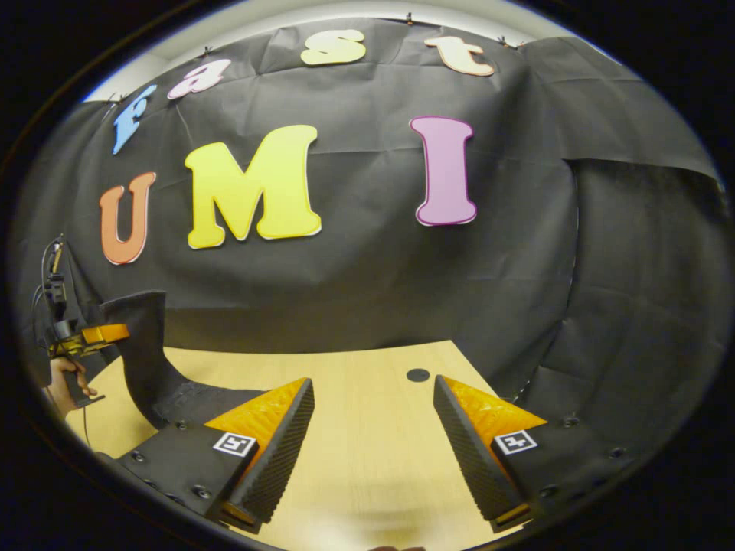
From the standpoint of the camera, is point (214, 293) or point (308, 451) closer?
point (308, 451)

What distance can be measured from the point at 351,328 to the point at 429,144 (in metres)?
0.612

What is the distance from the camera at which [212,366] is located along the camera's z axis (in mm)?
529

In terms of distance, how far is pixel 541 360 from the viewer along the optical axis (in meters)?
0.668

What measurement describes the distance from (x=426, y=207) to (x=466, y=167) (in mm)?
181

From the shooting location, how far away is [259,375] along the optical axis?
514 millimetres

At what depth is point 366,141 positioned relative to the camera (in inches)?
21.70

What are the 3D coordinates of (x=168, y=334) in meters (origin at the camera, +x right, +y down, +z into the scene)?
(-0.662, 0.216, 0.593)

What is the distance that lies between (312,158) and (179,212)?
43.4 centimetres

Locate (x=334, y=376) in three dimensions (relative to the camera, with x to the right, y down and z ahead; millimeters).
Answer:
(-75, 261, 513)

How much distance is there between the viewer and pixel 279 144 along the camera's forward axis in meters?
0.533

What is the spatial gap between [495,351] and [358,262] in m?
0.564

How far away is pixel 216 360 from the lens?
22.39 inches

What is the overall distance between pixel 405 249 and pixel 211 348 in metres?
0.685

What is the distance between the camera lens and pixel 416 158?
558mm

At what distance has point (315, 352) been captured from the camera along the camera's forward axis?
2.212 ft

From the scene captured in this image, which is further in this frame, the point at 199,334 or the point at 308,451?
the point at 199,334

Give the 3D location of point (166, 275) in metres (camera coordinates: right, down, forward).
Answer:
(-0.620, -0.004, 0.569)

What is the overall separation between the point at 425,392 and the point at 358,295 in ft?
1.084

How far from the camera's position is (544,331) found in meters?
0.667
